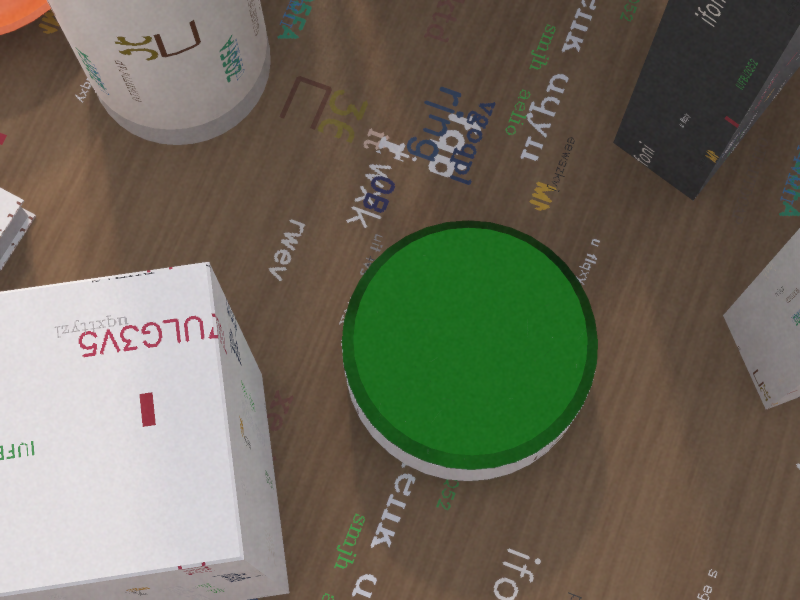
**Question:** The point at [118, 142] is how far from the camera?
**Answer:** 507 mm

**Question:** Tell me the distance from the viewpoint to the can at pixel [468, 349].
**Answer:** 449 mm

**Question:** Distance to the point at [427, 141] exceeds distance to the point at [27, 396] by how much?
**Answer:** 165 mm

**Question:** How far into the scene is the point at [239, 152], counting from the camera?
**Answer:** 505 mm

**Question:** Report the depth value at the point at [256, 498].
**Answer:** 389 mm

